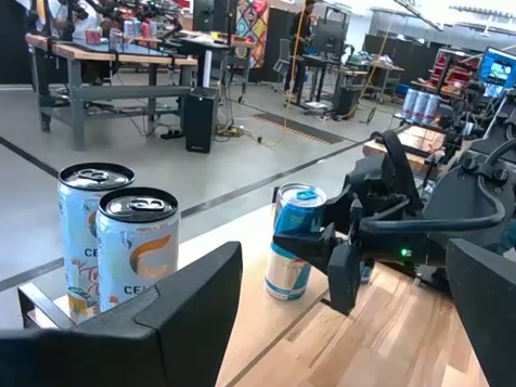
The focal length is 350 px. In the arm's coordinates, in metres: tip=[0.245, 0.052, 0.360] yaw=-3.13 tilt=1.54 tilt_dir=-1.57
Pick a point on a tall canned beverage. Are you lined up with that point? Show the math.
Tall canned beverage: at (139, 209)
Going straight down, the gripper lands: below the picture
Gap right in the picture ≈ -0.119 m
Gap up in the picture ≈ 0.132 m
Picture right, in the arm's axes = (cos(yaw), sin(yaw)) = (cos(-3.13), sin(-3.13)) = (-1.000, -0.012)
Picture up, in the arm's axes = (-sin(yaw), cos(yaw)) = (0.012, -1.000)
Move = gap right × picture right + gap up × picture up = -0.119 × (-1.000, -0.012) + 0.132 × (0.012, -1.000) = (0.121, -0.131) m
New position = tip + move = (0.245, 0.052) + (0.121, -0.131) = (0.366, -0.079) m
Distance to move = √(0.121² + (-0.131)²) = 0.178 m
Lined up (within 0.02 m)? 0.178 ≥ 0.02, so no
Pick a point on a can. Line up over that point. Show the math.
Can: at (300, 202)
Going straight down, the gripper lands: below the picture
Gap right in the picture ≈ -0.003 m
Gap up in the picture ≈ 0.247 m
Picture right, in the arm's axes = (cos(yaw), sin(yaw)) = (cos(-3.13), sin(-3.13)) = (-1.000, -0.012)
Picture up, in the arm's axes = (-sin(yaw), cos(yaw)) = (0.012, -1.000)
Move = gap right × picture right + gap up × picture up = -0.003 × (-1.000, -0.012) + 0.247 × (0.012, -1.000) = (0.006, -0.247) m
New position = tip + move = (0.245, 0.052) + (0.006, -0.247) = (0.251, -0.195) m
Distance to move = √(0.006² + (-0.247)²) = 0.247 m
Lined up to begin with (within 0.02 m)? 0.247 ≥ 0.02, so no
